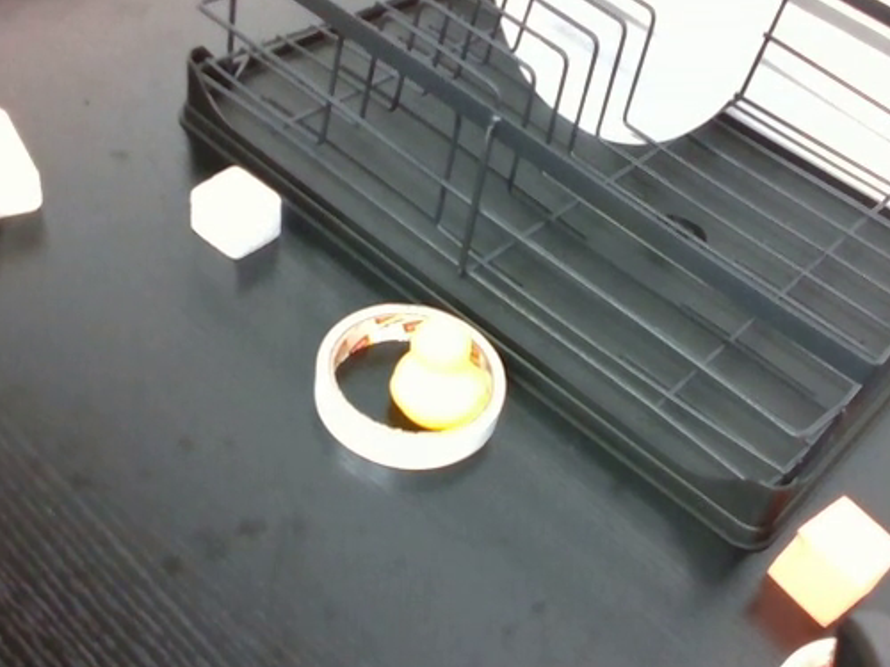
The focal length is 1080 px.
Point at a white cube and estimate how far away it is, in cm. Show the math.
Location: (237, 212)
Edge pixels: (200, 186), (271, 239)
Span in pixels = sqrt((271 - 200)**2 + (239 - 186)**2) = 89 px
Real span ~ 4.6 cm
Depth = focal length * real span / span in pixels = 1080 * 4.6 / 89 = 55.8 cm
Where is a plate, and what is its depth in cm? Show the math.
Location: (636, 43)
Edge pixels: (513, 48), (757, 48)
Span in pixels = 757 - 513 = 244 px
Real span ~ 16.4 cm
Depth = focal length * real span / span in pixels = 1080 * 16.4 / 244 = 72.6 cm
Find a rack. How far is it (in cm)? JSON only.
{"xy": [655, 340], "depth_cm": 60.5}
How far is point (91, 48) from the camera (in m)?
0.676
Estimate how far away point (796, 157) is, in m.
0.778
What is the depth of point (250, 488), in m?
0.493
